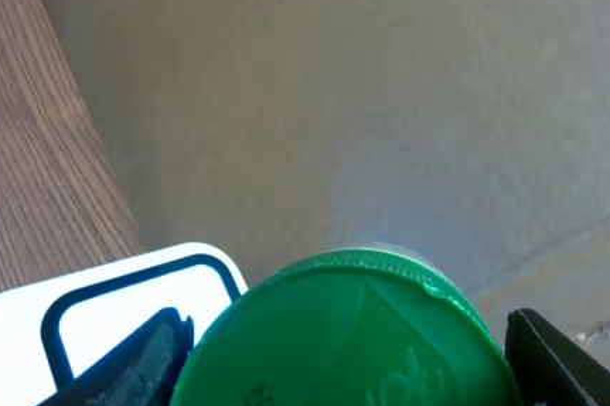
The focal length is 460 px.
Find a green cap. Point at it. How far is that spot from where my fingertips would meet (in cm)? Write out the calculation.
Where the fingertips would meet: at (360, 335), depth ≈ 9.5 cm
Green cap: at (354, 343), depth ≈ 8.3 cm
Forward = object depth − fingertip depth = 8.3 − 9.5 = -1.2 cm
Right of the fingertips ≈ -0.1 cm
Down from the fingertips ≈ -0.3 cm
Total distance = √(forward² + right² + down²) = √((-1.2)² + (-0.1)² + (-0.3)²) = 1.2 cm
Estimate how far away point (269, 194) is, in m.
0.30
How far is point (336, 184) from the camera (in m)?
0.28
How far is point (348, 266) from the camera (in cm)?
8.6
